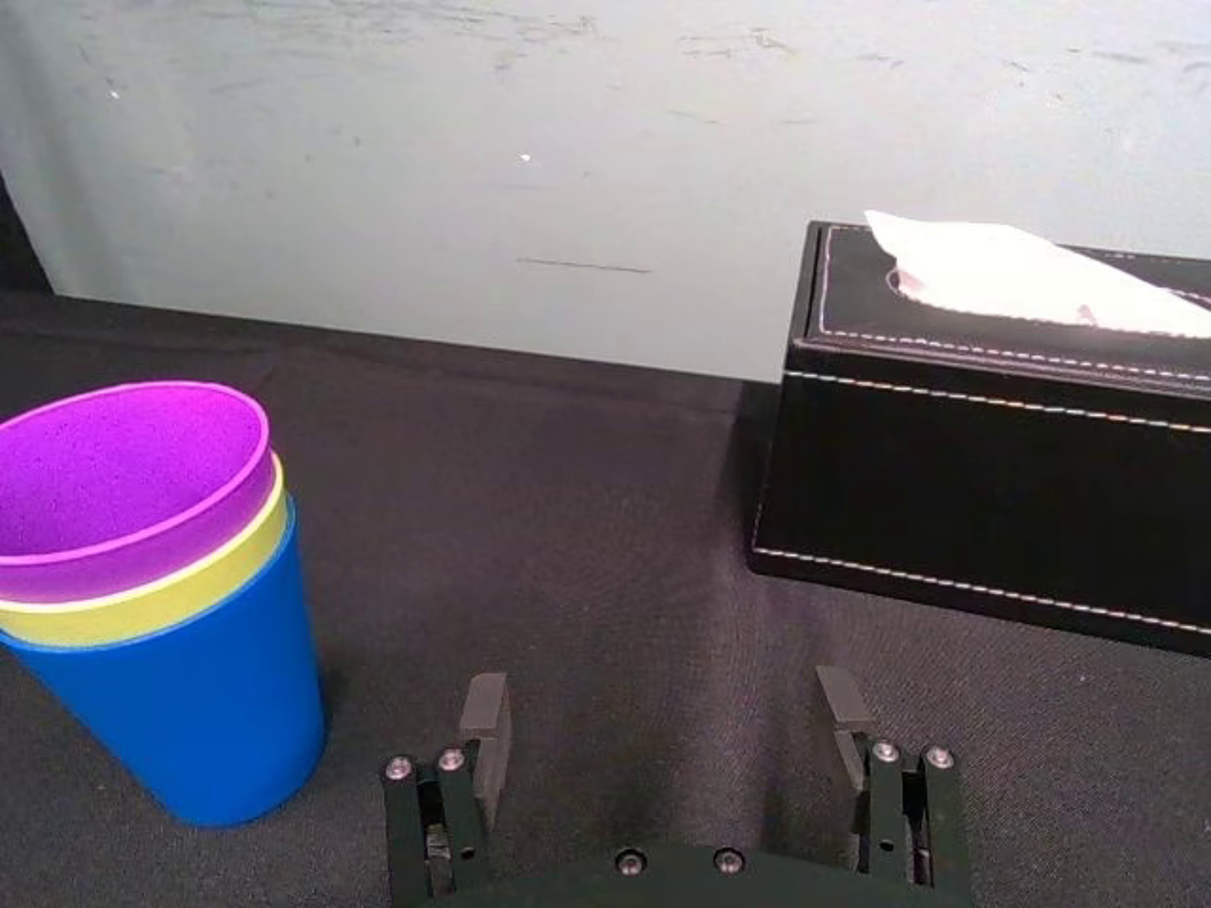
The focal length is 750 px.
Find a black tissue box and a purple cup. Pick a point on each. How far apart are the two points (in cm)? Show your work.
Black tissue box: pixel (1007, 468), depth ~ 22.9 cm
Purple cup: pixel (127, 481), depth ~ 18.3 cm
Gap across the image ~ 24.2 cm
Depth gap = 22.9 - 18.3 = 4.6 cm
Straight-line distance = sqrt(gap across the image**2 + depth gap**2) = sqrt(24.2**2 + 4.6**2) = 24.6 cm
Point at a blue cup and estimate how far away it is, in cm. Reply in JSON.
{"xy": [209, 708], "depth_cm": 16.3}
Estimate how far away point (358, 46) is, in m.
0.604
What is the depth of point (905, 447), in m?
0.234
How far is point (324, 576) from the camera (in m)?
0.274
